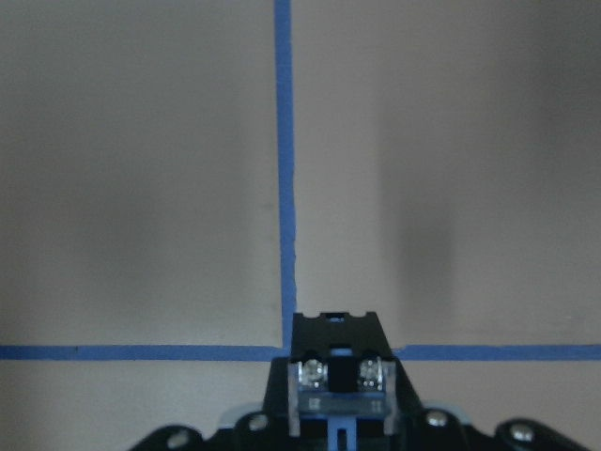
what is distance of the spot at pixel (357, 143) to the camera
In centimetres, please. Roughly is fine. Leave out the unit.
26
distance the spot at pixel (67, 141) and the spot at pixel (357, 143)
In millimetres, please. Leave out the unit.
177
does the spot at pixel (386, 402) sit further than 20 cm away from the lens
no
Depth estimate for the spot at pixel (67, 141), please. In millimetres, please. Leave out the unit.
267
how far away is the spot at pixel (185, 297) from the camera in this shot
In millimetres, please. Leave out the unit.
272
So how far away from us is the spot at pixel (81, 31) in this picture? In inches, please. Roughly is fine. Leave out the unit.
10
